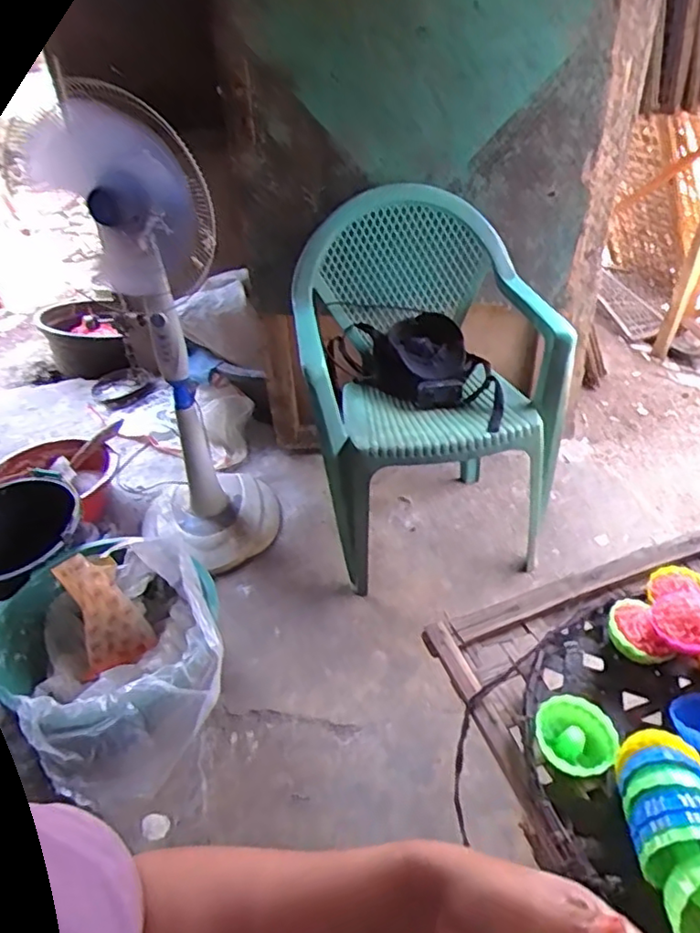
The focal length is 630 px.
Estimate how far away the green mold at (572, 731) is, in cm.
49.3
